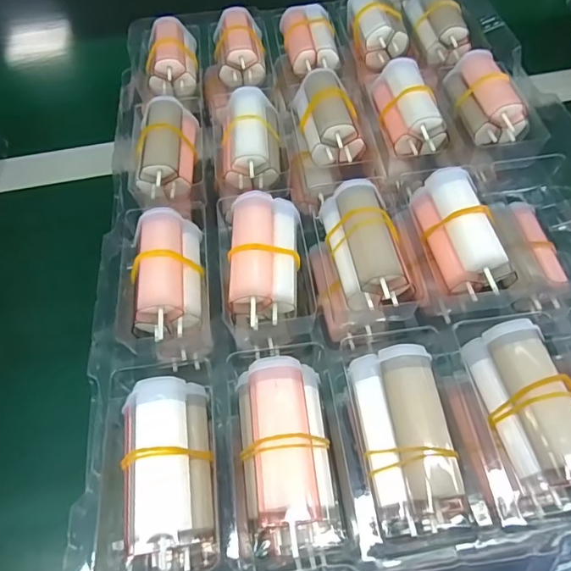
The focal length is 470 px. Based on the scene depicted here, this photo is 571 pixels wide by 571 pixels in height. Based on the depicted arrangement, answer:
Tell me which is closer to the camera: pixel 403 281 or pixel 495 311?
pixel 403 281

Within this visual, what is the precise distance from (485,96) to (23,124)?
151.4 centimetres

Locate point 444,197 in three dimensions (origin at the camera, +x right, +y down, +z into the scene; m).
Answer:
(0.084, -0.046, 0.249)

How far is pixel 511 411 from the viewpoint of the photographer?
0.195 m

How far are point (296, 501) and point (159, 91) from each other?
29.6 centimetres

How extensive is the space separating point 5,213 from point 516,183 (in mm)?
377

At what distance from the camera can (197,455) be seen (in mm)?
196

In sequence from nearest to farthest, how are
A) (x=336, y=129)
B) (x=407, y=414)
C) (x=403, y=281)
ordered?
(x=407, y=414), (x=403, y=281), (x=336, y=129)

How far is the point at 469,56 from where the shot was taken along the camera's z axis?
314 mm

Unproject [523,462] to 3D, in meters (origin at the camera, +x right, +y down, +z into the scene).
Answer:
(0.094, 0.070, 0.188)

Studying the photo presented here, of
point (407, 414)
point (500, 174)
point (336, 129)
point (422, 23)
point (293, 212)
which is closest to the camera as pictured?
point (407, 414)

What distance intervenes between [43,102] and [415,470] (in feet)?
5.613

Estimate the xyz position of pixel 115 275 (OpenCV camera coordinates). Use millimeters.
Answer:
(-91, -5, 252)

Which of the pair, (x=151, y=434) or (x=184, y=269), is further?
(x=184, y=269)

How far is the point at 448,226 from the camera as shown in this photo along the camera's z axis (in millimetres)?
244

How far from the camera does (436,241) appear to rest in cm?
25.1

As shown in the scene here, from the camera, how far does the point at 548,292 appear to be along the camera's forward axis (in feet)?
0.858

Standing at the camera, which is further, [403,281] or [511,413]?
[403,281]

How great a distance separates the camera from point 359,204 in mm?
250

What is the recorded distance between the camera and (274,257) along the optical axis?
0.771 ft

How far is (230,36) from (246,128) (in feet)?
0.346

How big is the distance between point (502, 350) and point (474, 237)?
0.201 feet

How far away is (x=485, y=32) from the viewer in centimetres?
34.7
